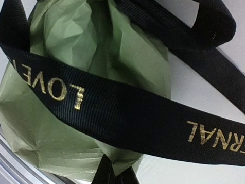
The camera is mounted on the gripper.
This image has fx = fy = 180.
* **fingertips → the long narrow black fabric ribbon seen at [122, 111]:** 2.0 inches.
